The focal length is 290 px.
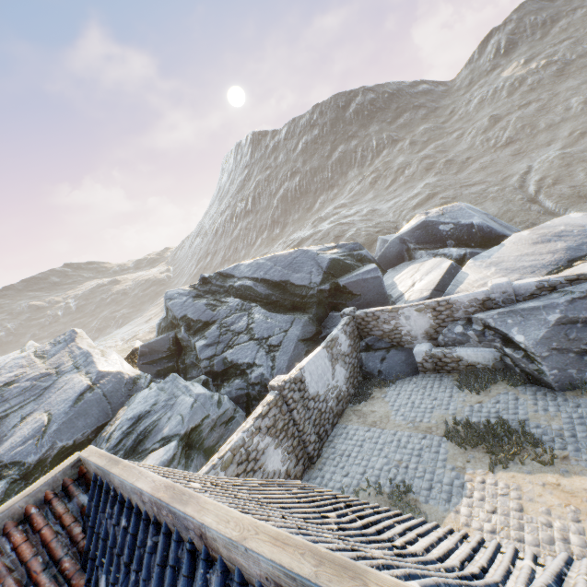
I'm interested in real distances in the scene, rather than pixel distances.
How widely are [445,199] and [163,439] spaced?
41.6 m

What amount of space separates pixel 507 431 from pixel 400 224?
114ft

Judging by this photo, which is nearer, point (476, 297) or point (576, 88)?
point (476, 297)

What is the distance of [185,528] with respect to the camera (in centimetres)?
223

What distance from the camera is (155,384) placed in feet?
47.5

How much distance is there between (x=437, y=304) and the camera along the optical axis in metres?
12.5

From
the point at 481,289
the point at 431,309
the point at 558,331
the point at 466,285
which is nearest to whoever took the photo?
the point at 558,331

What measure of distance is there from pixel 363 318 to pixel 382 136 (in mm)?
76748

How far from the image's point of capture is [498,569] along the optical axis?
120 inches

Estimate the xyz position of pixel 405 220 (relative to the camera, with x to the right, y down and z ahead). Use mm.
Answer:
(14646, -9493, 38327)

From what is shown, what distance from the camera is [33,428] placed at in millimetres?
12651

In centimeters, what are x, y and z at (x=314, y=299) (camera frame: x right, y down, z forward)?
(123, 31, 1697)

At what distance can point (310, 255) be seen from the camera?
19305 millimetres

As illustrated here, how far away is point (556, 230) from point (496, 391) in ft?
33.7

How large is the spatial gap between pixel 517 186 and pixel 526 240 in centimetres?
2579

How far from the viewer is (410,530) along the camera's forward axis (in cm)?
398

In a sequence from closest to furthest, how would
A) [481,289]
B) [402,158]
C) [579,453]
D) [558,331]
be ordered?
[579,453]
[558,331]
[481,289]
[402,158]

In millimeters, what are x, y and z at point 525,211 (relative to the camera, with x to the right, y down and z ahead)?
(23095, -8167, 29250)

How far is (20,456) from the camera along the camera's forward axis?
11440 mm

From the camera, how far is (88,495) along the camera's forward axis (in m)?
3.44

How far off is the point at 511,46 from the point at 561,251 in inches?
3652

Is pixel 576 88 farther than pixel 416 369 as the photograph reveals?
Yes

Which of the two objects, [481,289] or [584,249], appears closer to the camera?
[481,289]
